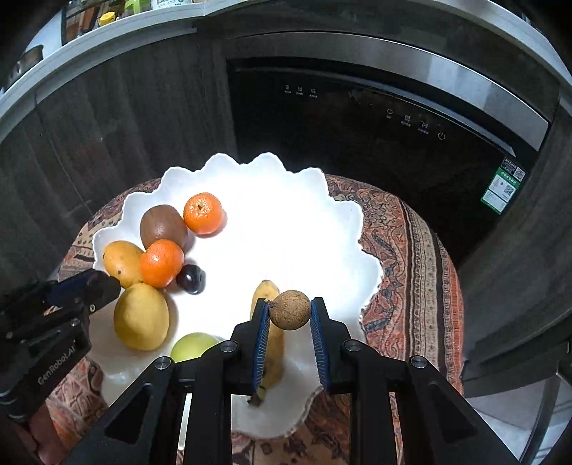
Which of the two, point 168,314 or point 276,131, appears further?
point 276,131

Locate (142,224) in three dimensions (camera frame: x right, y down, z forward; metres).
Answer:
(-0.161, -0.023, 0.203)

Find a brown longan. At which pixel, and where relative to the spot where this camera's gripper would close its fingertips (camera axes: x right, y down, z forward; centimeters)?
[289, 309], offset (-0.1, -0.4, -2.1)

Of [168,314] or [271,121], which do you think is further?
[271,121]

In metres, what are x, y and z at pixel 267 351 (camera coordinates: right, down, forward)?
(-0.015, 0.076, 0.146)

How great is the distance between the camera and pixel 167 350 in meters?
0.169

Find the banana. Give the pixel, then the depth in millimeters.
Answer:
[274, 343], 153 millimeters

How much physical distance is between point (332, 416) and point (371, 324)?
93 mm

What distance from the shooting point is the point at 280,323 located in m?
0.108

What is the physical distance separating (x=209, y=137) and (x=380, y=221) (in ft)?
1.528

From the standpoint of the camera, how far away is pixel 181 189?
0.241 m

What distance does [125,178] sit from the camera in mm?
362

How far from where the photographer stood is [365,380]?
2.21 inches

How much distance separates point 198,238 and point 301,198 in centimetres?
12.8

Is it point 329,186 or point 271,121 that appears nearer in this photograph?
point 329,186

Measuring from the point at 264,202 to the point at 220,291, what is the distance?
0.354 ft

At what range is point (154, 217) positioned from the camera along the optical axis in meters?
0.203

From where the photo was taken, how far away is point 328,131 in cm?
35.0

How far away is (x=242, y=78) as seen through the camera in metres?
0.362
